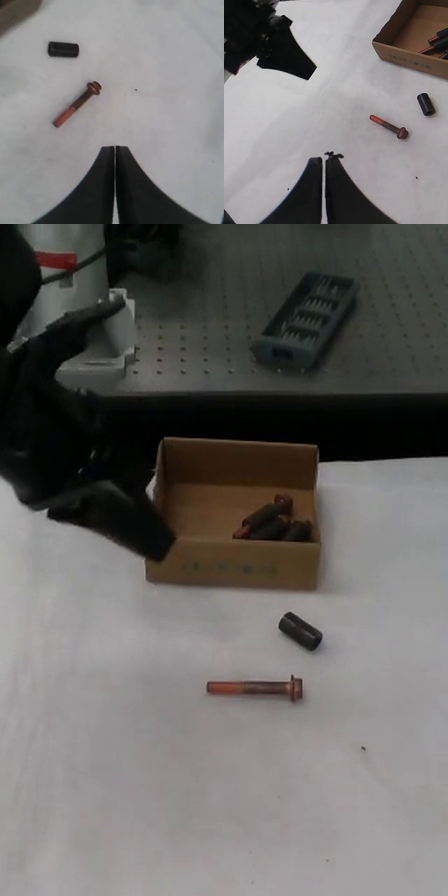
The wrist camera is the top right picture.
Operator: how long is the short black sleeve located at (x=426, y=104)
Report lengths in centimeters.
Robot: Around 4 cm long.
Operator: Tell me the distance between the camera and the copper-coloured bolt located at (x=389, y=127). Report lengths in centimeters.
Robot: Close to 40 cm.
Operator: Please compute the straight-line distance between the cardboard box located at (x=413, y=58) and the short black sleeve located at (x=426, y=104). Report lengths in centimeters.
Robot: They're about 8 cm apart.
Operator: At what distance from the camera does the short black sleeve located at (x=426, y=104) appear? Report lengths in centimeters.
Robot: Around 38 cm.
